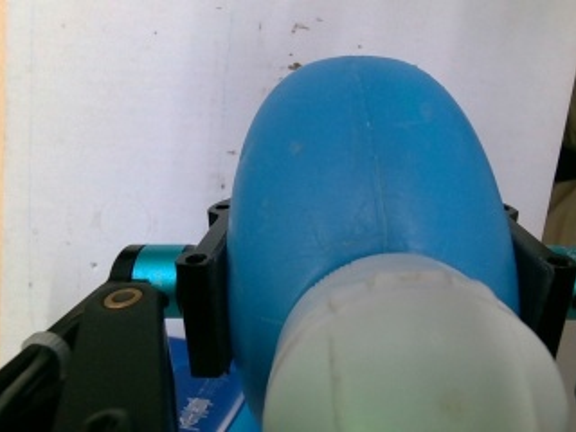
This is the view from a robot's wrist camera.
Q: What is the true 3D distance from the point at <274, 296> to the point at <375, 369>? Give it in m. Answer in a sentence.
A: From the point at <274, 296> to the point at <375, 369> it is 0.030 metres.
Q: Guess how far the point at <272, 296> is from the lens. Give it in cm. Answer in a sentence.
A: Along the camera's viewing axis, the point at <272, 296> is 7.8 centimetres out.
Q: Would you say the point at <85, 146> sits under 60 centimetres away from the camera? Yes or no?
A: yes
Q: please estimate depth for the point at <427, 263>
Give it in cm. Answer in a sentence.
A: The point at <427, 263> appears at a camera distance of 6.4 centimetres.
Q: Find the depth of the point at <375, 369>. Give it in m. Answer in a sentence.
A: Looking through the camera, the point at <375, 369> is about 0.052 metres away.
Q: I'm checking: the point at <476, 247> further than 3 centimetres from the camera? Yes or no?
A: yes
